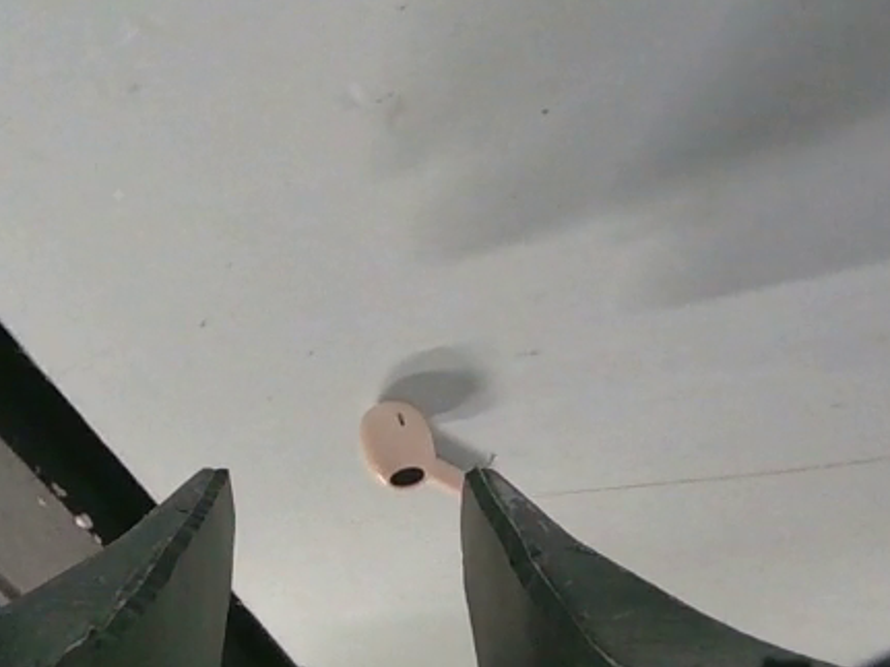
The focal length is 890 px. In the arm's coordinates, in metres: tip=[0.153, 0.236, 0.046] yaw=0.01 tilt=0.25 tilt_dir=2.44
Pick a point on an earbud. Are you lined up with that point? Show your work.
Earbud: pixel (405, 465)
Spot straight below the gripper: (381, 354)
Gap right in the image ≈ 0.007 m
Gap up in the image ≈ -0.022 m
Image right, in the arm's axes = (cos(yaw), sin(yaw)) = (cos(0.01), sin(0.01)) = (1.000, 0.010)
Image up, in the arm's axes = (-sin(yaw), cos(yaw)) = (-0.010, 1.000)
Move = gap right · image right + gap up · image up = 0.007 · (1.000, 0.010) + (-0.022) · (-0.010, 1.000) = (0.007, -0.022) m
Goal = tip + move = (0.153, 0.236) + (0.007, -0.022) = (0.160, 0.214) m
Distance to move = √(0.007² + (-0.022)²) = 0.023 m
Lined up (within 0.02 m)? 0.023 ≥ 0.02, so no
